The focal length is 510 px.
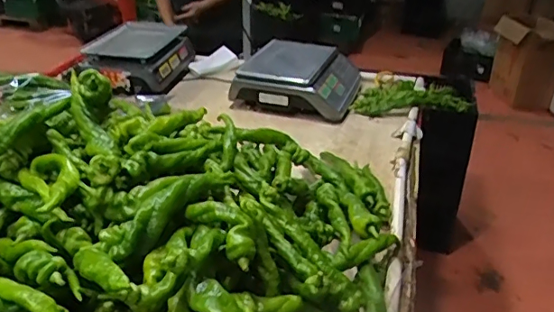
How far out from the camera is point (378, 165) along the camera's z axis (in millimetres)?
1260

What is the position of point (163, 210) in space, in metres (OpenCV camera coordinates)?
(-0.152, 0.073, 0.684)

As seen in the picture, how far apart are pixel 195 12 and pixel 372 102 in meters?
1.553

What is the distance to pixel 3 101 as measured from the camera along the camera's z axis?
4.869 feet

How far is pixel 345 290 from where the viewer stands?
2.511ft

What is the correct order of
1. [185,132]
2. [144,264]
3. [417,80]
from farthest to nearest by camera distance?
[417,80]
[185,132]
[144,264]

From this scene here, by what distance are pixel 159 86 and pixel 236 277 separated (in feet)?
3.413

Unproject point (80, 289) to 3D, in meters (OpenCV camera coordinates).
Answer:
(-0.239, 0.163, 0.621)

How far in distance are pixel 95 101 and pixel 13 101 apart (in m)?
0.797

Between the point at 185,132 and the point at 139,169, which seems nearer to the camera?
the point at 139,169

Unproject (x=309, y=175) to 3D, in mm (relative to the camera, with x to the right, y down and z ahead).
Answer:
(74, 45, 1181)

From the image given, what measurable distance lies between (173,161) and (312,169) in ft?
1.326

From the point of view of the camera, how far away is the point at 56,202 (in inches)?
25.66

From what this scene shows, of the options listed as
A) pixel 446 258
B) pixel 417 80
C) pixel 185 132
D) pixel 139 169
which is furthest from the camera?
pixel 446 258

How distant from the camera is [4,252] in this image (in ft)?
2.313

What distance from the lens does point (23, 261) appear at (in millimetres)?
632

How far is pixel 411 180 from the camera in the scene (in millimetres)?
1201

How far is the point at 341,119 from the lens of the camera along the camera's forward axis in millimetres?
1480

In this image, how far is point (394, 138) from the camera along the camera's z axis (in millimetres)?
1392

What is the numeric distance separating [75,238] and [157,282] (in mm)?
148

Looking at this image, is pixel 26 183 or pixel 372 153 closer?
pixel 26 183

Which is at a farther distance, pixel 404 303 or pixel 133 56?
pixel 133 56

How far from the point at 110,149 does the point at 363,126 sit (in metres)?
0.842
